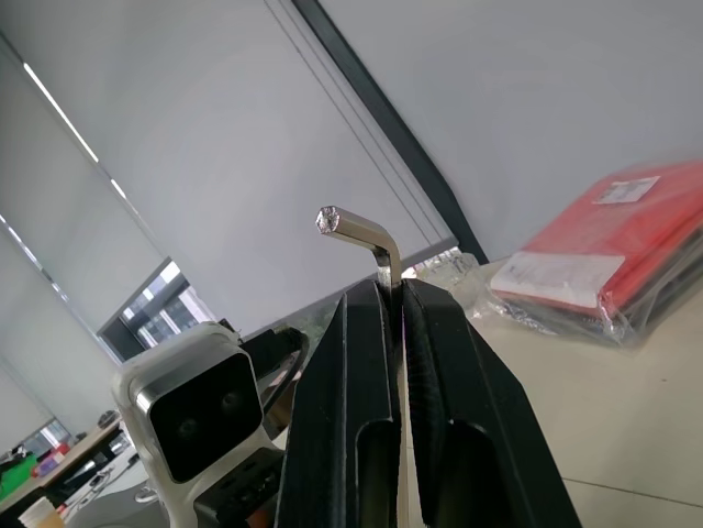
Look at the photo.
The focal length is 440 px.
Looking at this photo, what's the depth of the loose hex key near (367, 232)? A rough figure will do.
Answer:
About 9 centimetres.
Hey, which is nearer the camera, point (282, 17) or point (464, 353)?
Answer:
Pretty sure it's point (464, 353).
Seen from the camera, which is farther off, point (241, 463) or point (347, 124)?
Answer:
Point (347, 124) lies farther out.
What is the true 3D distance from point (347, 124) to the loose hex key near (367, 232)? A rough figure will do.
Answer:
The distance is about 105 centimetres.
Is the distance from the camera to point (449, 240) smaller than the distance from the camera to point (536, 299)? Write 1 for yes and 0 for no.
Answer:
0
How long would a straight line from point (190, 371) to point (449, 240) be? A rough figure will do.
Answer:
About 99 centimetres apart.
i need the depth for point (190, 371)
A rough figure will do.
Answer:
The depth is 15 centimetres.
